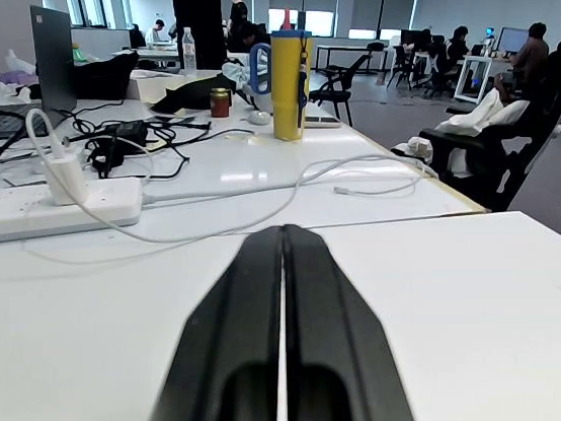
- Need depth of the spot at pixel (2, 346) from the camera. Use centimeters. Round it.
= 21
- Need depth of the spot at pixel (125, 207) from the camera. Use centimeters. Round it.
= 35
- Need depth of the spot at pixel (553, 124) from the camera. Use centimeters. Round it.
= 109
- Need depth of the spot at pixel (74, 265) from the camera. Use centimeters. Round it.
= 29
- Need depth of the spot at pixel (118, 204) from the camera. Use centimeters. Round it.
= 35
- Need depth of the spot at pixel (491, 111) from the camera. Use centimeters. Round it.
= 115
